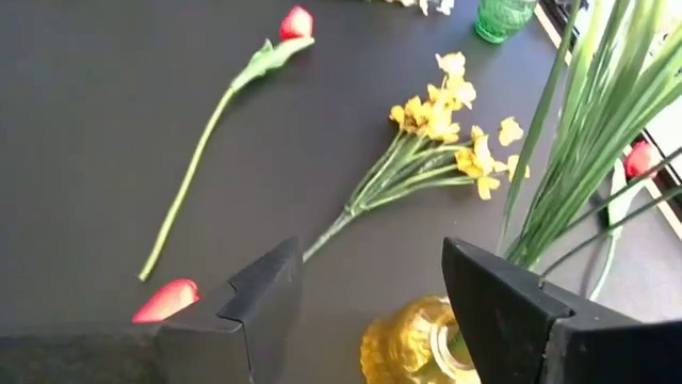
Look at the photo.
the surface at (585, 53) compared to the vase seen at (420, 341), nearer	the surface at (585, 53)
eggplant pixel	not in frame
the surface at (616, 181) depth	400 mm
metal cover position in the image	not found
estimated depth of the surface at (18, 325)	218 mm
